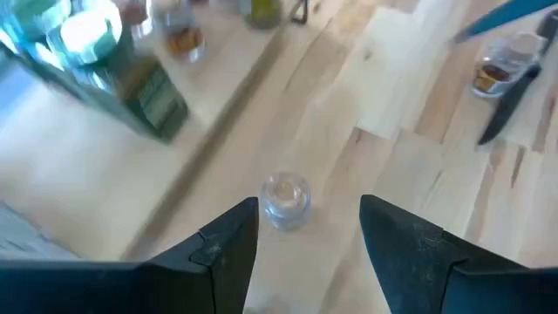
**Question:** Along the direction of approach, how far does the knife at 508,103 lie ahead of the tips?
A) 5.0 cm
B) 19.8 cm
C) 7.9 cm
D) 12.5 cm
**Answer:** B) 19.8 cm

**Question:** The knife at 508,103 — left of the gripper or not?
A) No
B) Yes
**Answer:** A) No

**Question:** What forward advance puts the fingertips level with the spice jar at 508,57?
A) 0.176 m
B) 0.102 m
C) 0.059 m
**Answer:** A) 0.176 m

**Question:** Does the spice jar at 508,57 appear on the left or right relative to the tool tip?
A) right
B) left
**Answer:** A) right

